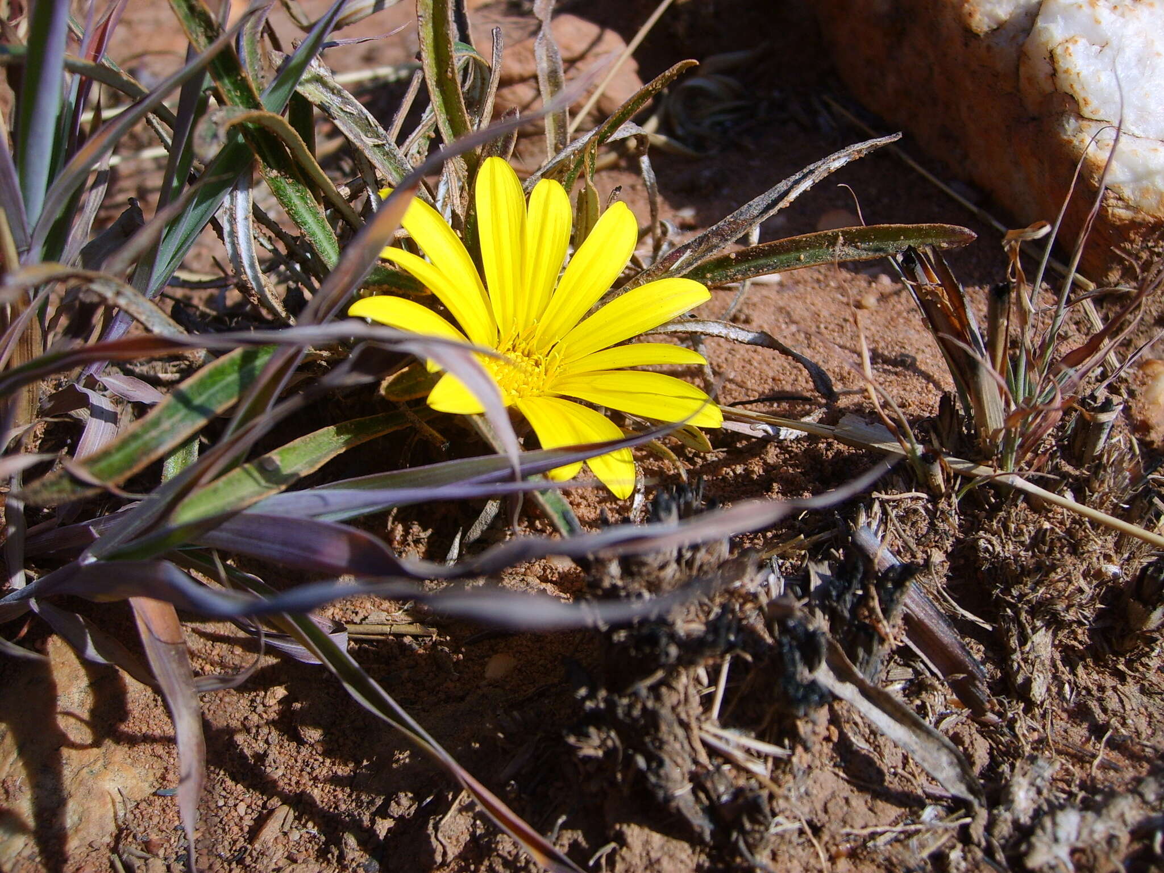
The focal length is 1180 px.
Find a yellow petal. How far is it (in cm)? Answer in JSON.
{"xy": [502, 238], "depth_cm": 16.4}
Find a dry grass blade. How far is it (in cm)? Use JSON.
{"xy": [958, 341], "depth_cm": 15.6}
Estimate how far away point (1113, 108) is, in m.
0.186
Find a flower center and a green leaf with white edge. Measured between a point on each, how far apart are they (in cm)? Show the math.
Flower center: at (522, 367), depth ≈ 16.5 cm
Green leaf with white edge: at (827, 250), depth ≈ 17.1 cm
Offset in the image plane ≈ 4.7 cm
Depth offset = 17.1 - 16.5 = 0.6 cm
Total distance = sqrt(offset in the image plane^2 + depth offset^2) = sqrt(4.7^2 + 0.6^2) = 4.7 cm
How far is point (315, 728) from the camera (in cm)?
15.5
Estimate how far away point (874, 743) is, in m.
0.142
